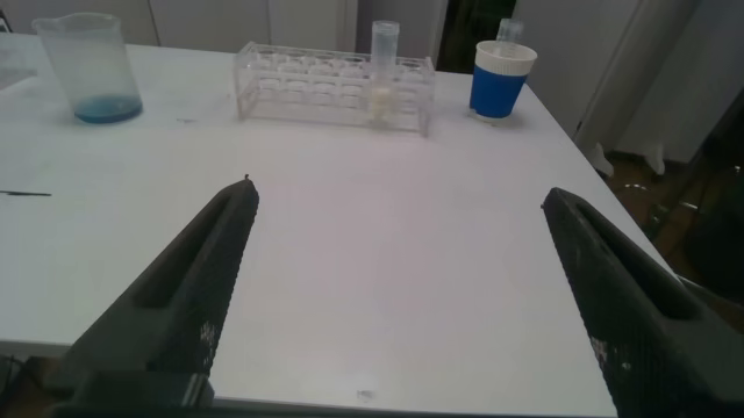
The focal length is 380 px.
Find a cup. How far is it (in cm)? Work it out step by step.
Position in the image: (505, 64)
Endpoints: (498, 117), (507, 44)
Apparent size = sqrt((507 - 498)^2 + (117 - 44)^2) = 74 px
Physical size ≈ 9.3 cm
Distance = focal length * physical size / apparent size = 380 * 9.3 / 74 = 47.8 cm
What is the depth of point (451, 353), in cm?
25.0
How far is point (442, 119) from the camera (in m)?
0.52
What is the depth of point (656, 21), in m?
1.37
